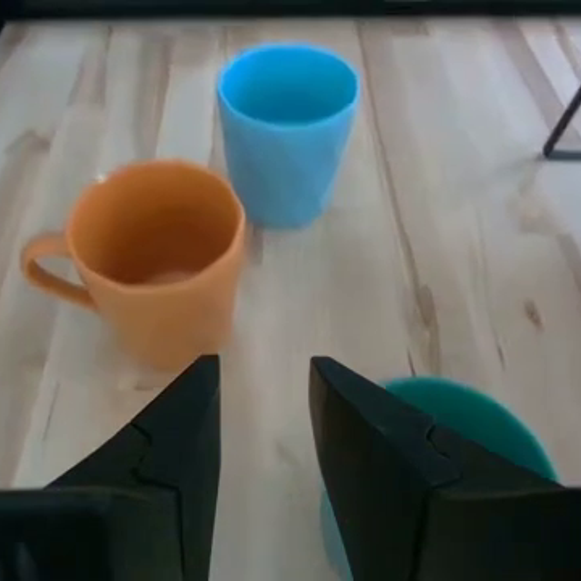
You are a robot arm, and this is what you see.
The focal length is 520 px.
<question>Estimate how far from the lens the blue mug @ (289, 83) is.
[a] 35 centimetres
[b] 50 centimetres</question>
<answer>[a] 35 centimetres</answer>
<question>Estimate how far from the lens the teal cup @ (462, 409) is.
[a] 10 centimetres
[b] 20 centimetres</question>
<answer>[b] 20 centimetres</answer>
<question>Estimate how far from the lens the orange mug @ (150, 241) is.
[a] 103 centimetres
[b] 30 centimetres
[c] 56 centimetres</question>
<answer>[b] 30 centimetres</answer>
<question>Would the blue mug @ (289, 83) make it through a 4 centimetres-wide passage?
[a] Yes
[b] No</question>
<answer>[b] No</answer>
